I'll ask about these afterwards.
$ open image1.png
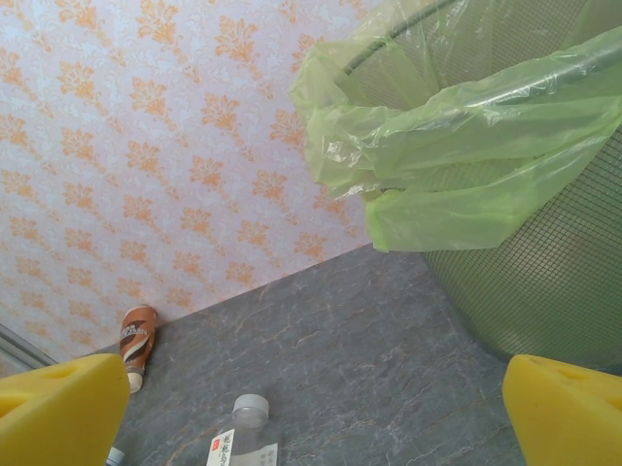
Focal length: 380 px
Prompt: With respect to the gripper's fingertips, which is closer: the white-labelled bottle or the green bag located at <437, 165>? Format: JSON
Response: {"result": "green bag"}

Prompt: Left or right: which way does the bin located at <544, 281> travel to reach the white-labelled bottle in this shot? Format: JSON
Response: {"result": "left"}

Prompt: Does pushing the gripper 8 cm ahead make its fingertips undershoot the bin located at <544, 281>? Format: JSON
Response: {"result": true}

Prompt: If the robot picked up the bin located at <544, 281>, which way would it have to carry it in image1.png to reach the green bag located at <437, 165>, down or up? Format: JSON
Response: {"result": "up"}

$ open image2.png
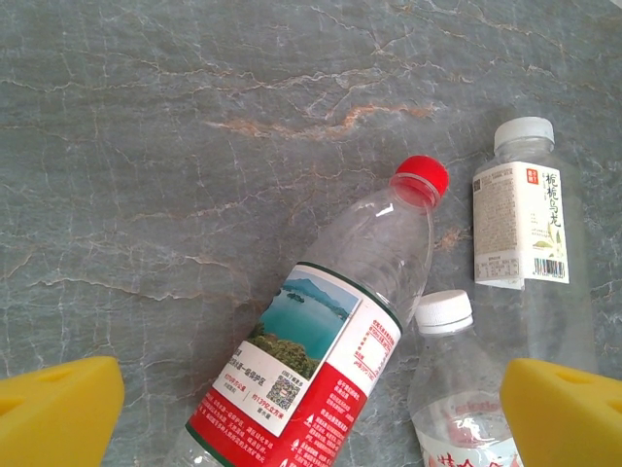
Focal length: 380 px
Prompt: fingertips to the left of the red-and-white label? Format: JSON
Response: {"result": false}

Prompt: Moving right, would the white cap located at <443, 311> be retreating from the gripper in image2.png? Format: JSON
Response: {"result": true}

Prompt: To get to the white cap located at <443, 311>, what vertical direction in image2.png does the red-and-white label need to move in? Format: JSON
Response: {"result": "up"}

